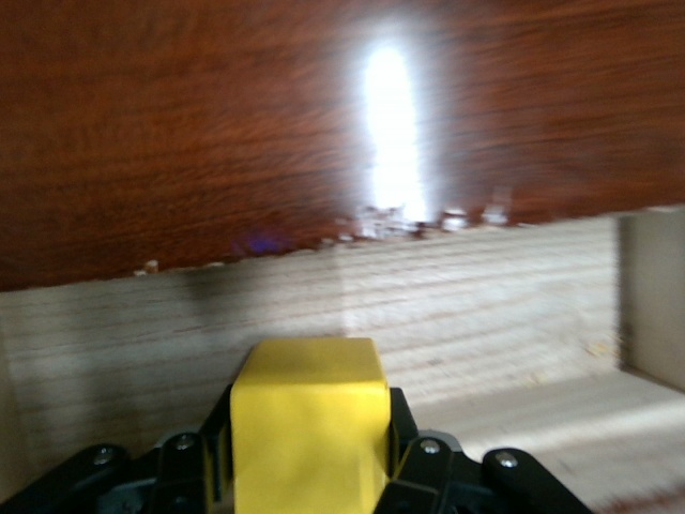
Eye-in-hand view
Query: Figure out whether point (392, 223) or point (210, 419) is nearer the camera.
Result: Point (392, 223).
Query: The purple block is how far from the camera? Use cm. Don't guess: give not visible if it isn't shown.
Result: not visible
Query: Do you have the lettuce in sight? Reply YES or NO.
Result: NO.
Query: What is the depth value of point (23, 99)? Use cm.
Result: 9.4 cm.
